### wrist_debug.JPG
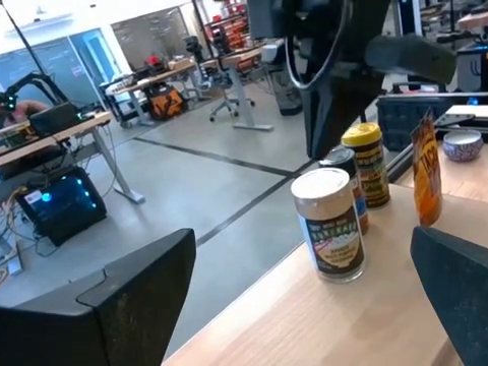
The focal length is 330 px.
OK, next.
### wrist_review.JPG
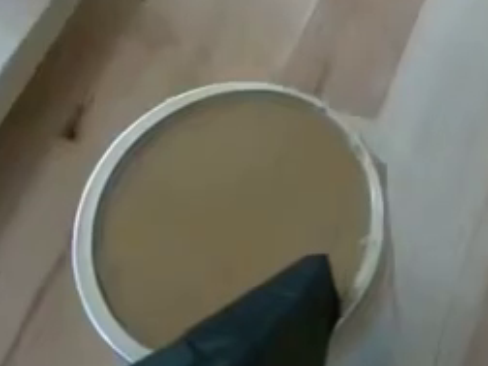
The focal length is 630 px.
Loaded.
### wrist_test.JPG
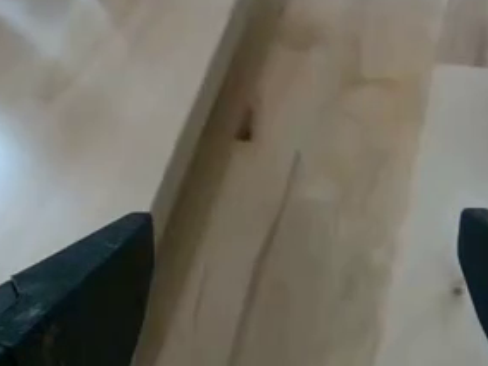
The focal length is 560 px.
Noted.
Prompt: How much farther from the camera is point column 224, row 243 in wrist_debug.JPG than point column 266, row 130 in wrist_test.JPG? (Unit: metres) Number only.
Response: 1.82

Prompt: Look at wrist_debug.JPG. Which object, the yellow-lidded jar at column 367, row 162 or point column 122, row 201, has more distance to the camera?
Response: point column 122, row 201

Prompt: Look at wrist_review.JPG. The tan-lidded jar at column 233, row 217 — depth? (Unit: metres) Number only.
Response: 0.13

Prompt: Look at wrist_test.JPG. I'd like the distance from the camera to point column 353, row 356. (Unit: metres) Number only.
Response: 0.19

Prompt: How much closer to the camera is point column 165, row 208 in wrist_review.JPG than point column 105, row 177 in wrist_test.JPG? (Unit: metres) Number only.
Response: 0.06

